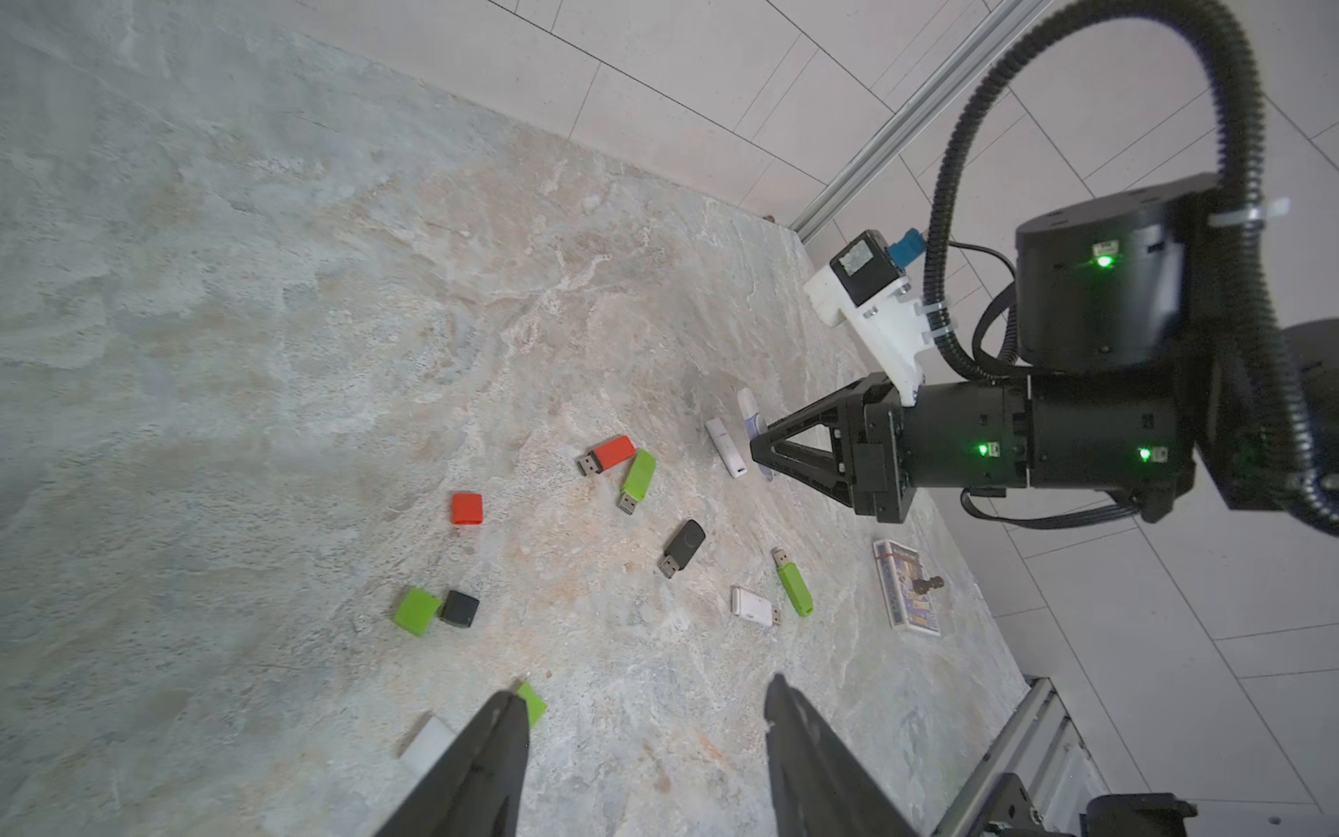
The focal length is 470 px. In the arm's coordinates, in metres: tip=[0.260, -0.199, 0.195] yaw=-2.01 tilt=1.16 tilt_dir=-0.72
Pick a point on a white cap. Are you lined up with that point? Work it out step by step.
White cap: at (427, 743)
Going straight down, the gripper lands at: (437, 751)
Gap right in the picture ≈ -0.006 m
Gap up in the picture ≈ 0.003 m
Picture right, in the arm's axes = (cos(yaw), sin(yaw)) = (cos(-2.01), sin(-2.01)) = (-0.425, -0.905)
Picture up, in the arm's axes = (-sin(yaw), cos(yaw)) = (0.905, -0.425)
Move = gap right × picture right + gap up × picture up = -0.006 × (-0.425, -0.905) + 0.003 × (0.905, -0.425) = (0.005, 0.004) m
Target = tip + move = (0.260, -0.199) + (0.005, 0.004) = (0.265, -0.195) m
Length of the move = √(0.005² + 0.004²) = 0.006 m
Lined up (within 0.02 m)? 0.006 < 0.02, so yes
